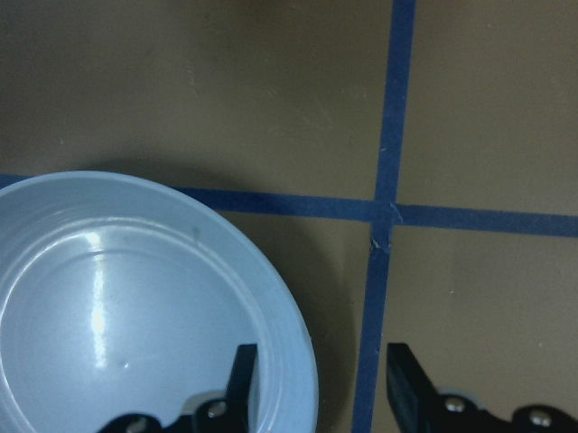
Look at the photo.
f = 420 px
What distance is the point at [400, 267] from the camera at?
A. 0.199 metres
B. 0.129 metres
A

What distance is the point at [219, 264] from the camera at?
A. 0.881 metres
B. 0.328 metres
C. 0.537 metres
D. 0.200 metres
D

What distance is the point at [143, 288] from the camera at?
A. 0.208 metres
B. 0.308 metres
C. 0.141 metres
A

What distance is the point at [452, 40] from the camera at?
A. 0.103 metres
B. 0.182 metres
B

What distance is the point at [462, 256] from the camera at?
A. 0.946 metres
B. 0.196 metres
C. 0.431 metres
B

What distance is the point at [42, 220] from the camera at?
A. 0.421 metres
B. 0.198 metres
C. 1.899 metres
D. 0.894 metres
B

